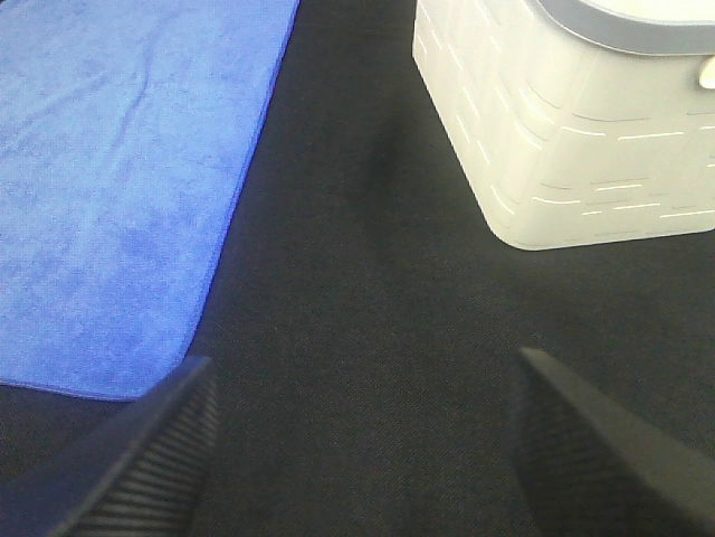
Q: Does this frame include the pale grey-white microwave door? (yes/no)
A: no
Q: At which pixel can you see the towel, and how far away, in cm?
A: (113, 180), 45.8 cm
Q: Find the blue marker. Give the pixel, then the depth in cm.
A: not in the image
